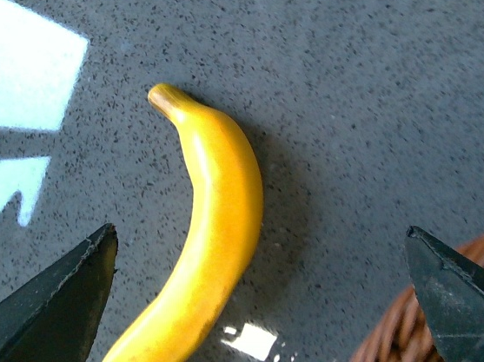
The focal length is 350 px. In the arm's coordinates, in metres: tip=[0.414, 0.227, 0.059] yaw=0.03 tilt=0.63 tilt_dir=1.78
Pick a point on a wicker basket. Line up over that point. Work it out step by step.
Wicker basket: pixel (401, 338)
Going straight down, the gripper lands at: (266, 215)
Gap right in the image ≈ 0.052 m
Gap up in the image ≈ -0.044 m
Image right, in the arm's axes = (cos(yaw), sin(yaw)) = (cos(0.03), sin(0.03)) = (1.000, 0.030)
Image up, in the arm's axes = (-sin(yaw), cos(yaw)) = (-0.030, 1.000)
Move = gap right × image right + gap up × image up = 0.052 × (1.000, 0.030) + (-0.044) × (-0.030, 1.000) = (0.053, -0.042) m
Target = tip + move = (0.414, 0.227) + (0.053, -0.042) = (0.467, 0.185) m
Distance to move = √(0.053² + (-0.042)²) = 0.068 m
Already lined up (within 0.02 m)? 0.068 ≥ 0.02, so no
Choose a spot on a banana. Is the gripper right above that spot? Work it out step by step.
Banana: pixel (173, 326)
Going straight down, the gripper lands at: (266, 215)
Gap right in the image ≈ -0.046 m
Gap up in the image ≈ -0.056 m
Image right, in the arm's axes = (cos(yaw), sin(yaw)) = (cos(0.03), sin(0.03)) = (1.000, 0.030)
Image up, in the arm's axes = (-sin(yaw), cos(yaw)) = (-0.030, 1.000)
Move = gap right × image right + gap up × image up = -0.046 × (1.000, 0.030) + (-0.056) × (-0.030, 1.000) = (-0.044, -0.057) m
Target = tip + move = (0.414, 0.227) + (-0.044, -0.057) = (0.370, 0.170) m
Distance to move = √((-0.044)² + (-0.057)²) = 0.072 m
Lined up (within 0.02 m)? 0.072 ≥ 0.02, so no
